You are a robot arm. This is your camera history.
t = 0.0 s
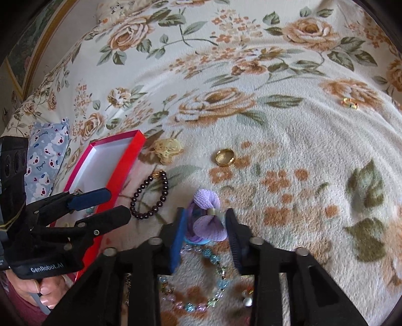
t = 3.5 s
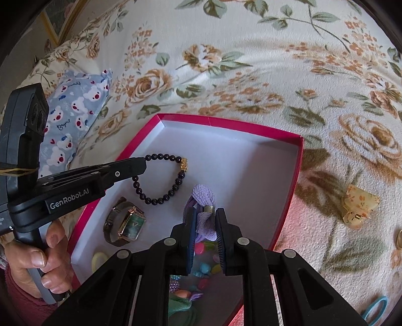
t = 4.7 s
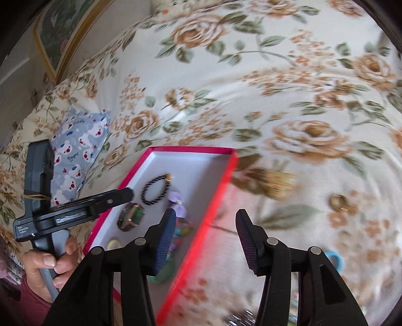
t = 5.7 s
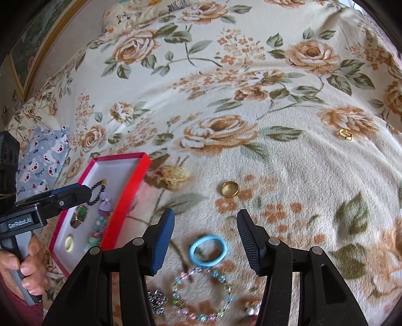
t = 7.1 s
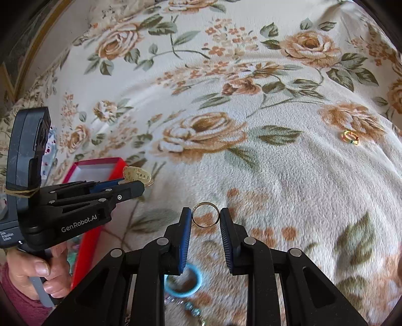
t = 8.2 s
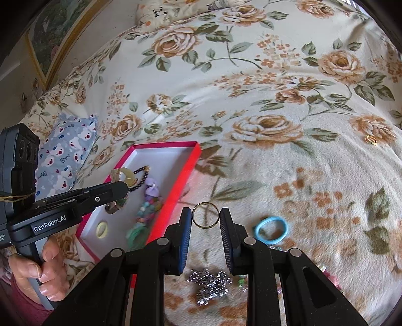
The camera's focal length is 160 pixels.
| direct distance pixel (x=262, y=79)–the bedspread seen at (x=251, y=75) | 3.6 cm |
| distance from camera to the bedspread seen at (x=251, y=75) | 41.0 cm |
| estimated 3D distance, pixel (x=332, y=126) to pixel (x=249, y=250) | 31.0 cm |
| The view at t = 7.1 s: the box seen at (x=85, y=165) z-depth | 29.7 cm |
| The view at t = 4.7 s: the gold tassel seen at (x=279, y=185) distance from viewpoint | 19.8 cm |
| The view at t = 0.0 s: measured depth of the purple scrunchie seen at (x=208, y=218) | 12.4 cm |
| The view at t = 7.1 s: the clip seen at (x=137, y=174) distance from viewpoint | 17.8 cm |
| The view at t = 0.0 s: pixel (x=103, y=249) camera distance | 16.4 cm |
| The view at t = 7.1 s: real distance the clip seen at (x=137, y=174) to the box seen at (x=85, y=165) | 23.9 cm |
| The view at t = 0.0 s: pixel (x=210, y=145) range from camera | 19.7 cm |
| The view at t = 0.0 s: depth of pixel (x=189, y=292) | 9.9 cm |
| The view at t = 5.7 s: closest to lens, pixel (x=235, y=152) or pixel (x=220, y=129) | Pixel (x=235, y=152) |
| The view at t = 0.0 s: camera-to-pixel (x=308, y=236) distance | 9.2 cm |
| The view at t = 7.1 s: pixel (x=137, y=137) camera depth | 30.6 cm |
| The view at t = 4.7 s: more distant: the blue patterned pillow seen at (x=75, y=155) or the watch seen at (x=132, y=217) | The blue patterned pillow |
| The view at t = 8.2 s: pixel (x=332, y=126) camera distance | 22.0 cm |
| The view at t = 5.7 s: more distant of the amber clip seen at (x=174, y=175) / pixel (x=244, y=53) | Pixel (x=244, y=53) |
